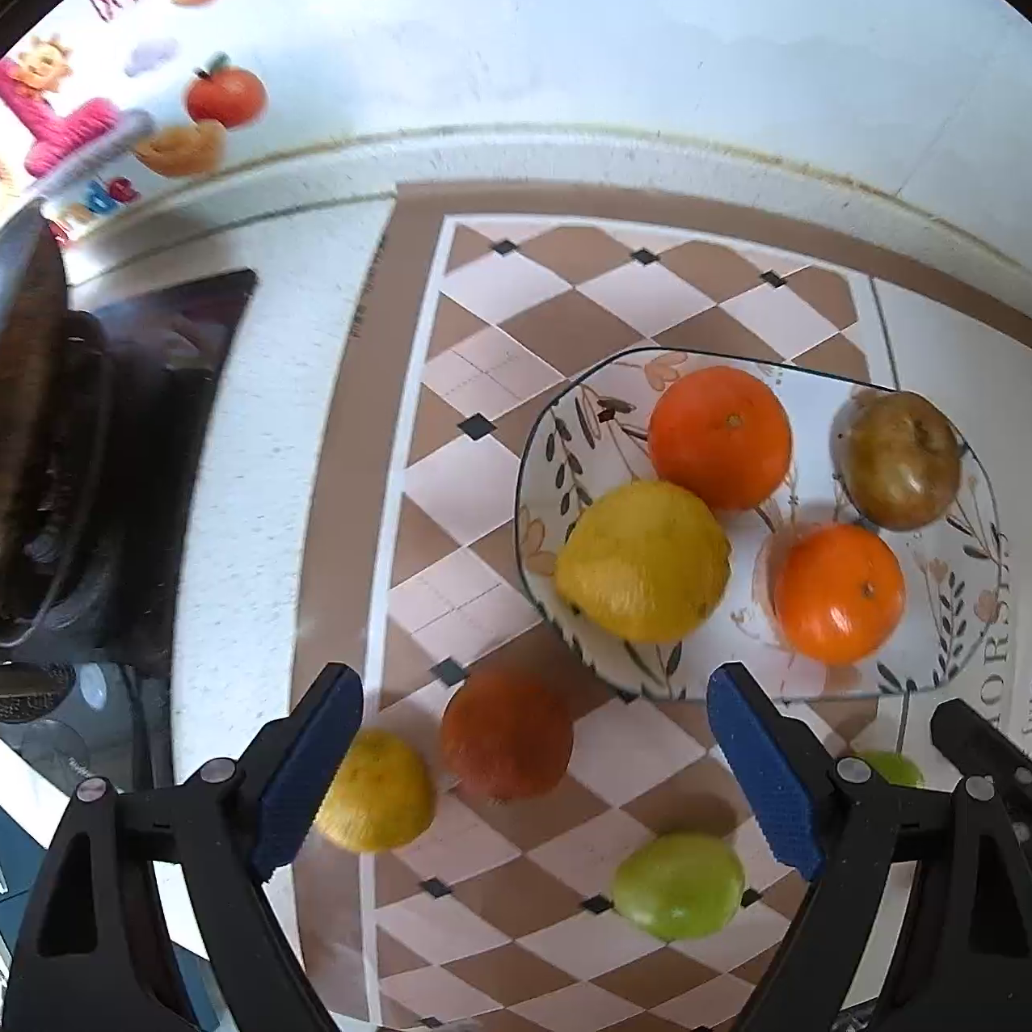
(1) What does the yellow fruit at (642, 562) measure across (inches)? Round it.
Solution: Looks like 2 in.
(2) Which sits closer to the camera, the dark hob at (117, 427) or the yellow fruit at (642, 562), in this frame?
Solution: It's the yellow fruit.
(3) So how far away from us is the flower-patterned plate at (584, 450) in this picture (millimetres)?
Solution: Somewhere near 226 mm.
